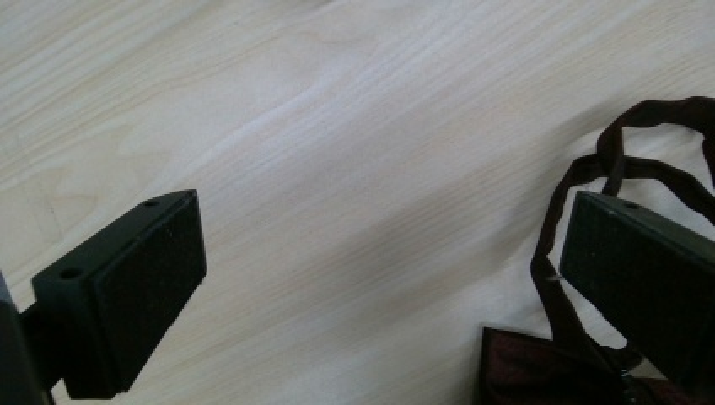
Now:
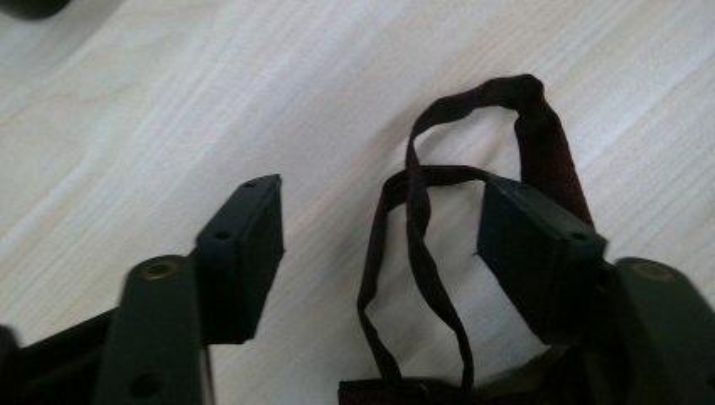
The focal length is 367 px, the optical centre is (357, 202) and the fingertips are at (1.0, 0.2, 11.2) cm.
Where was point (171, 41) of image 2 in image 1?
[410, 10]
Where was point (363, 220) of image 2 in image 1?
[540, 192]
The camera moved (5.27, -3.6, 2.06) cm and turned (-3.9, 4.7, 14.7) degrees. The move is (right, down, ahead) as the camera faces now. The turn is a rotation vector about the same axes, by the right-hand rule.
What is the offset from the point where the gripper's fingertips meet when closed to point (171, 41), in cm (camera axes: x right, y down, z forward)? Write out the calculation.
Match in image 1: (410, 10)
Lens distortion: small
With the camera's turn undone = (410, 10) rotated by (3.9, -4.7, -14.7) degrees = (326, -26)
Parallax in x = 326 - 171 = 155 px
Pixels from centre = 326 - 357 = -31 px
Depth = (focal length · move right - pixels from centre · move ahead) / parallax = (367 · 5.27 - (-31) · 2.06) / 155 = (1934.09 - (-63.86)) / 155 = 1997.95 / 155 = 12.9 cm
Right of the camera = (x - centre x) · depth / focal length = (171 - 357) · 12.9 / 367 = -6.5 cm
Down from the camera = (y - centre y) · depth / focal length = (41 - 202) · 12.9 / 367 = -5.7 cm
Offset = (right, down, depth) - fingertips = (-6.5, -5.7, 12.9) - (1.0, 0.2, 11.2) = (-7.5, -5.9, 1.7) cm
Is that point where the fingertips would close? no
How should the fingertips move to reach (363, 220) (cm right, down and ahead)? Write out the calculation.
Match in image 1: (540, 192)
Lens distortion: small
With the camera's turn undone = (540, 192) rotated by (3.9, -4.7, -14.7) degrees = (494, 127)
Parallax in x = 494 - 363 = 131 px
Pixels from centre = 494 - 357 = 137 px
Depth = (focal length · move right - pixels from centre · move ahead) / parallax = (367 · 5.27 - 137 · 2.06) / 131 = (1934.09 - 282.22) / 131 = 1651.87 / 131 = 12.6 cm
Right of the camera = (x - centre x) · depth / focal length = (363 - 357) · 12.6 / 367 = 0.2 cm
Down from the camera = (y - centre y) · depth / focal length = (220 - 202) · 12.6 / 367 = 0.6 cm
Offset = (right, down, depth) - fingertips = (0.2, 0.6, 12.6) - (1.0, 0.2, 11.2) = (-0.8, 0.4, 1.4) cm
Is that point where the fingertips would close? maybe
